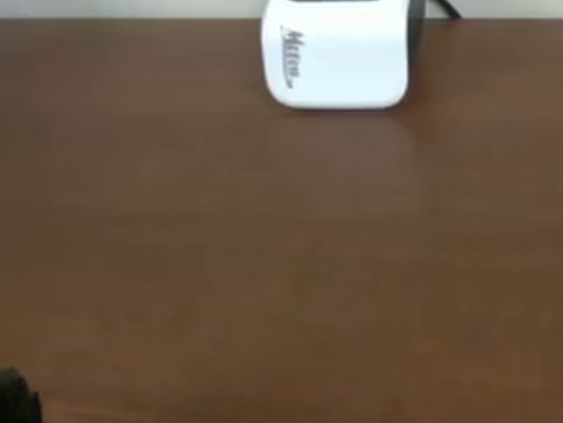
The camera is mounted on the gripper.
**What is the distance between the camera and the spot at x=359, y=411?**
32.7 centimeters.

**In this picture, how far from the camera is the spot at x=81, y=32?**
Its depth is about 69.9 centimeters.

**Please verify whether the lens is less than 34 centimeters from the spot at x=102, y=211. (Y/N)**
N

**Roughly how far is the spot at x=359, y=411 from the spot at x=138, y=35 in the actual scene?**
~43.3 centimeters

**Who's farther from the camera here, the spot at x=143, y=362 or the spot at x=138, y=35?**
The spot at x=138, y=35, I'd say.

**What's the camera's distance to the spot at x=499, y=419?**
Looks like 31.0 centimeters.

